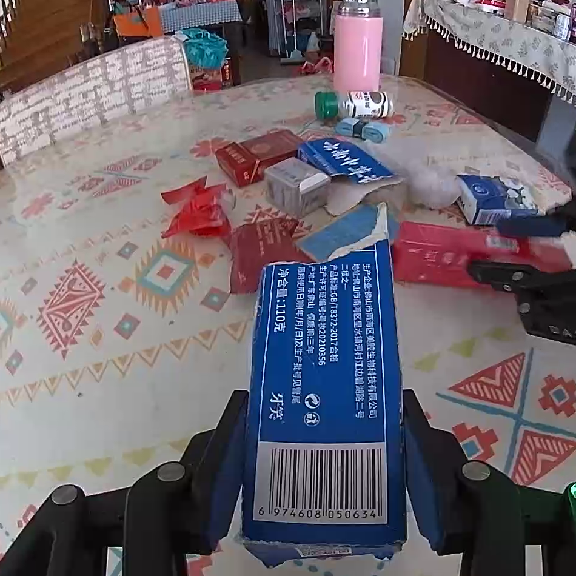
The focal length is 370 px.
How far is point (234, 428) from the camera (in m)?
0.097
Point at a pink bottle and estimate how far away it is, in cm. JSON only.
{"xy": [358, 37], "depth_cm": 41.6}
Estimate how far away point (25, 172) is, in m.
0.443
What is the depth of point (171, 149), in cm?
42.8
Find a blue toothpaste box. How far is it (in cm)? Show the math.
Pixel: (324, 445)
Opposite edges: (248, 406), (401, 401)
Span in pixels = √((401 - 248)² + (406 - 401)²) = 153 px
Actual span ≈ 4.5 cm
Distance = focal length · actual span / span in pixels = 370 · 4.5 / 153 = 10.9 cm
